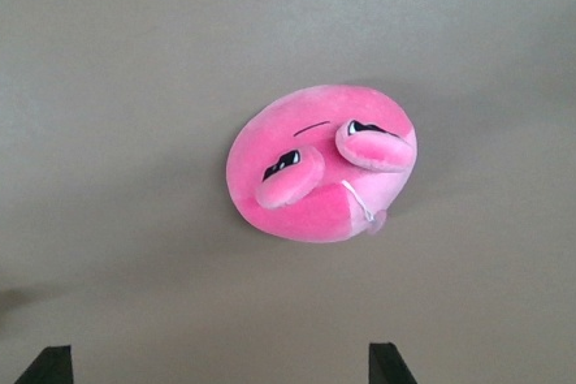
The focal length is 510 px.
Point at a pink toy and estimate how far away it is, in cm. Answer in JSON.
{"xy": [321, 162], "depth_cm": 39.0}
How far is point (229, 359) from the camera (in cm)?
63.5
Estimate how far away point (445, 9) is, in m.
0.532
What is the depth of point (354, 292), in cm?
60.3
